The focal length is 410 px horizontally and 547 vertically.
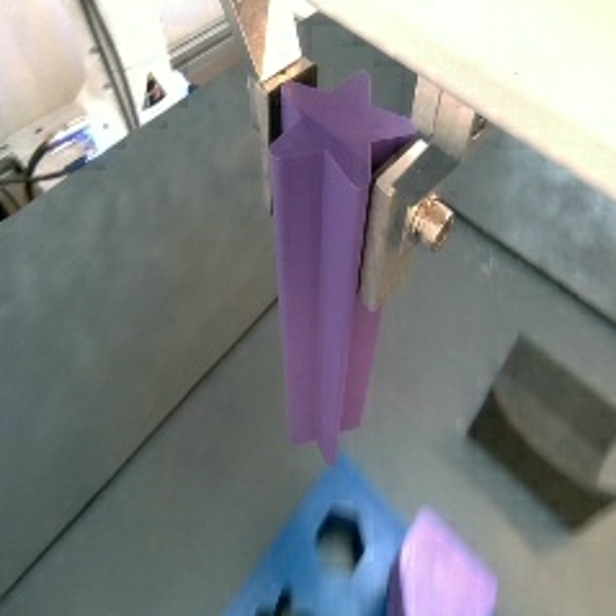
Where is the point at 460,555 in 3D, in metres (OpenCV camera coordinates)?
(0.091, 0.112, 0.240)

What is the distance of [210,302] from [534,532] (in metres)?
0.38

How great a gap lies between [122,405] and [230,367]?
12.2 cm

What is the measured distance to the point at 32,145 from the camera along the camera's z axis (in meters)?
0.67

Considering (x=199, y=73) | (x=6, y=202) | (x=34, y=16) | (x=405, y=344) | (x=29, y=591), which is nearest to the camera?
(x=29, y=591)

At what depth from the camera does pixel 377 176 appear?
0.385 ft

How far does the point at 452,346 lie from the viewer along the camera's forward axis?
19.40 inches

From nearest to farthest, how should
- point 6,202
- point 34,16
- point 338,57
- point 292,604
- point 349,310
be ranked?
1. point 349,310
2. point 292,604
3. point 338,57
4. point 34,16
5. point 6,202

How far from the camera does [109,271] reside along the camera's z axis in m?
0.41

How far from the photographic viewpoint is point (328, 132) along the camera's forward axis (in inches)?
4.70

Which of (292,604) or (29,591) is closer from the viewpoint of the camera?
(292,604)

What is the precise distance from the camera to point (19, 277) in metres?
0.36

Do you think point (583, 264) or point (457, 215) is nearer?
point (583, 264)

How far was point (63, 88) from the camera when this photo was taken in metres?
0.79

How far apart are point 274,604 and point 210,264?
27.6 cm

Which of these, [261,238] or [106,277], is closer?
[106,277]

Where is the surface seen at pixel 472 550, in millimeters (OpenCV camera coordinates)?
(158, 174, 382)

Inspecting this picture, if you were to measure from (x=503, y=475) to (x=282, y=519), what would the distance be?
23.2 cm

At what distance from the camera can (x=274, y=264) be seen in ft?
1.70

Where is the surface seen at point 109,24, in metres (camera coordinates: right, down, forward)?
(-0.231, -0.248, 0.467)

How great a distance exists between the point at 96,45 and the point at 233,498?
42.0 cm

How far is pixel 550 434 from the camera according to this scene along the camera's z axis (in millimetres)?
431

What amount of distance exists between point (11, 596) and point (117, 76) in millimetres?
436
